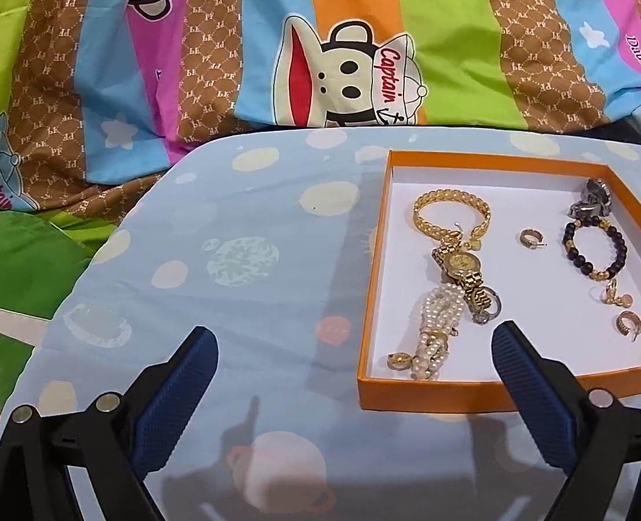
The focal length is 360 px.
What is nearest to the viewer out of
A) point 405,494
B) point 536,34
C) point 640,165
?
point 405,494

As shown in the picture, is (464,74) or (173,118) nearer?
(464,74)

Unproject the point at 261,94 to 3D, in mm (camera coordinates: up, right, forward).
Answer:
(229, -87, 454)

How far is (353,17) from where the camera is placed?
41.0 cm

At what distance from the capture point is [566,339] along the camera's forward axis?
0.161 meters

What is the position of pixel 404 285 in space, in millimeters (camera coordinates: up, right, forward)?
(-15, 50, 209)

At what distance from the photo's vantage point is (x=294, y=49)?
0.423m

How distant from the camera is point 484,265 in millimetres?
211

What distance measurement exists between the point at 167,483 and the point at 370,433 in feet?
0.332

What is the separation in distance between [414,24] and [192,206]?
0.388 m

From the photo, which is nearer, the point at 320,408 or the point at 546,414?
the point at 546,414

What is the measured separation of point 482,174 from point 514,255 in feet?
0.301

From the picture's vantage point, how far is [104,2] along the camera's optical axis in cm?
32.4

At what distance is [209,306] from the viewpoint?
0.217 meters

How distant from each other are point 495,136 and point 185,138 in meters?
0.437

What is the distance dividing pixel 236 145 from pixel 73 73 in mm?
280

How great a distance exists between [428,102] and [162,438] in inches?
19.19

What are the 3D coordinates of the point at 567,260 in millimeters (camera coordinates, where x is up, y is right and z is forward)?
(-4, 169, 202)

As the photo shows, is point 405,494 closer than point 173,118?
Yes

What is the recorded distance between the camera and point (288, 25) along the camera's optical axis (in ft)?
1.328

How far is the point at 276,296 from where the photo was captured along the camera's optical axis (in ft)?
0.712

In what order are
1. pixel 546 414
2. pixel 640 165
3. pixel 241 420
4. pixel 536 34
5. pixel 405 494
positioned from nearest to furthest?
pixel 546 414, pixel 405 494, pixel 241 420, pixel 640 165, pixel 536 34

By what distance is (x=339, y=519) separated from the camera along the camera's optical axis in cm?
11.9
